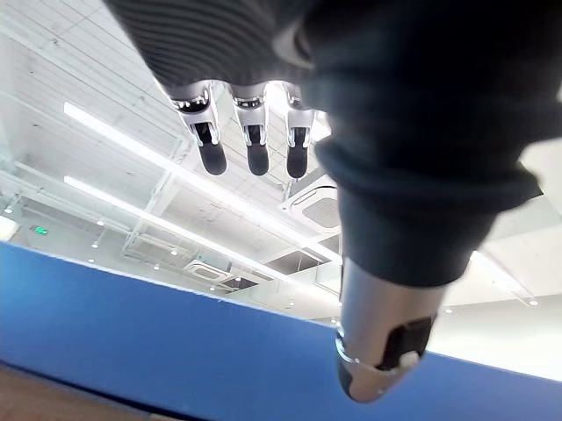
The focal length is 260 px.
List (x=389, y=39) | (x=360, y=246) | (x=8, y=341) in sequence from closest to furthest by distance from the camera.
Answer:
1. (x=389, y=39)
2. (x=360, y=246)
3. (x=8, y=341)

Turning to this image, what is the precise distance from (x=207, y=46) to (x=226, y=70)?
11 mm

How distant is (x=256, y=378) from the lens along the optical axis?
118 mm

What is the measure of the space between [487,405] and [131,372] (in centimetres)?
16.5

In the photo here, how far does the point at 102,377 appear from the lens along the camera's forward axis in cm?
10.6

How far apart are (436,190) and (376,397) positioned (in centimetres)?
7.9

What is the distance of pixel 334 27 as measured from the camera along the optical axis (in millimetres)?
44

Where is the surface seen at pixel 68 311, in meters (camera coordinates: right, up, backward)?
(-0.092, -0.039, -0.111)

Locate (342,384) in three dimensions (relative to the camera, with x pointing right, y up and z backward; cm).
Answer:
(1.9, -6.0, -9.5)

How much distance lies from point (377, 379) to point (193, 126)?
0.158 m

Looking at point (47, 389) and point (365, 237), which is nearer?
point (365, 237)

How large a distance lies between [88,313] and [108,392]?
33 mm

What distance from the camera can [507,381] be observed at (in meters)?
0.134

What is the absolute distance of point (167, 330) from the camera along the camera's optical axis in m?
0.118

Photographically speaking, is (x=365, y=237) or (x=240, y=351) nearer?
(x=365, y=237)

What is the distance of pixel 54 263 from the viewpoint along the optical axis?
11.5 cm

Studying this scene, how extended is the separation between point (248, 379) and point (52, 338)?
0.081m

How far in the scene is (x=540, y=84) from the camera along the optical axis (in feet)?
0.128

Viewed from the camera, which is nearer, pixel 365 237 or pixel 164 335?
pixel 365 237

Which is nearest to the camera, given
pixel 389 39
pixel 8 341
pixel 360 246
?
pixel 389 39

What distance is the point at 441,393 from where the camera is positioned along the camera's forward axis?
127mm

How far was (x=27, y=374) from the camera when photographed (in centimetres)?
9.8

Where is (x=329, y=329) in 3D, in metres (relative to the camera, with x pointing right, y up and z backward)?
(0.020, -0.055, -0.130)
